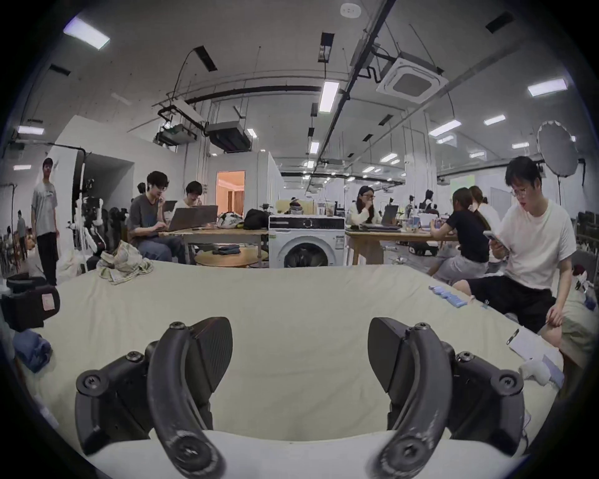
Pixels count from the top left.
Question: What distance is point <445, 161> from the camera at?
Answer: 607 centimetres from the camera.

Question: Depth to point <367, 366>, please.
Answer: It's roughly 29 centimetres from the lens.

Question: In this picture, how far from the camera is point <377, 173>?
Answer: I'd estimate 765 centimetres.

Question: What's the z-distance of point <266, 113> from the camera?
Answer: It's 589 centimetres away.

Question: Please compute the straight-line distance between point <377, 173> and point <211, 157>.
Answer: 726 centimetres or so.

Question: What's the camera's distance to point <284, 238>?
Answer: 132 centimetres.

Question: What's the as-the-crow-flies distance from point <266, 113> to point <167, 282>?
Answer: Around 746 centimetres, point to point.

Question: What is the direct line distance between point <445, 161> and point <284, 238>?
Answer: 937 centimetres

